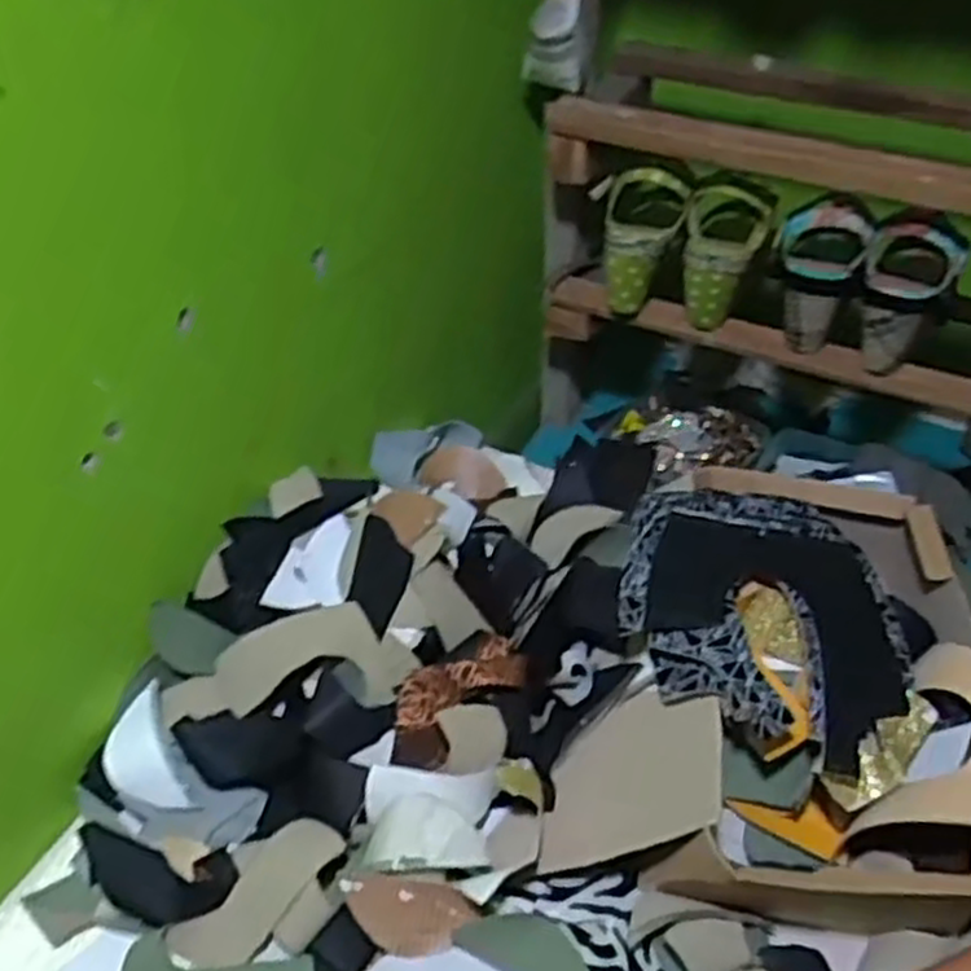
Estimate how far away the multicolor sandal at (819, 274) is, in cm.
91.5
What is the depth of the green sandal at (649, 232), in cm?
96.5
